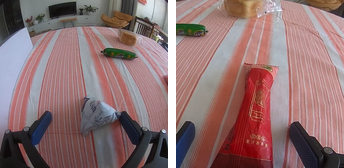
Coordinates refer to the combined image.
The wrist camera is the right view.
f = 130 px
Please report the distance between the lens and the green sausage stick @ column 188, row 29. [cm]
19.7 centimetres

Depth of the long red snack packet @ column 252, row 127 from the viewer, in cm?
8.6 centimetres

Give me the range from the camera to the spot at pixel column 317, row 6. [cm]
138.0 centimetres

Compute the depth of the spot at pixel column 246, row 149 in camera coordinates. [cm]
7.5 centimetres

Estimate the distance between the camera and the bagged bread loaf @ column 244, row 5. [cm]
23.9 centimetres

